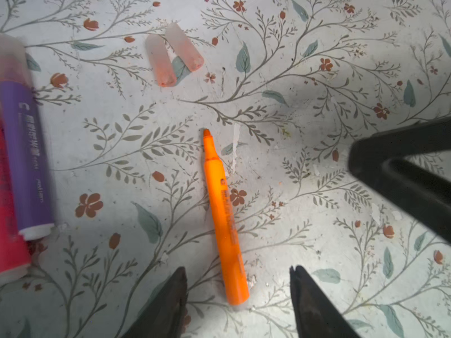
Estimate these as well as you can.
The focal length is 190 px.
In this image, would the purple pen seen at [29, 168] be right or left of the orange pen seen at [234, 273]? left
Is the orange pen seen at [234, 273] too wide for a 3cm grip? no
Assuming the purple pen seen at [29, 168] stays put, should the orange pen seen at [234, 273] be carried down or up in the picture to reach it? up
